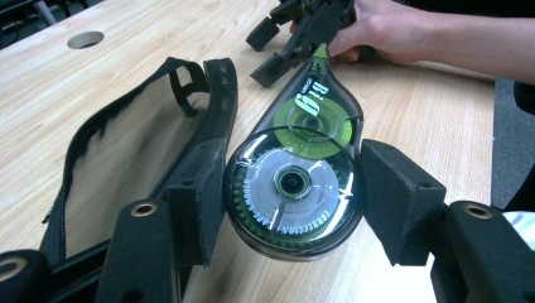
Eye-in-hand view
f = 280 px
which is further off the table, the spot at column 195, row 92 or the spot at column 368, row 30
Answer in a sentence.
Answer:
The spot at column 368, row 30 is higher.
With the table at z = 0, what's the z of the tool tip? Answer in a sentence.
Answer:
The tips are 105 mm up.
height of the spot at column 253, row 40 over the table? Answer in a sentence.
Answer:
It's 16 mm up.
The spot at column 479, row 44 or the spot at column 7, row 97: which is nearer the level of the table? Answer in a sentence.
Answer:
The spot at column 7, row 97 is lower.
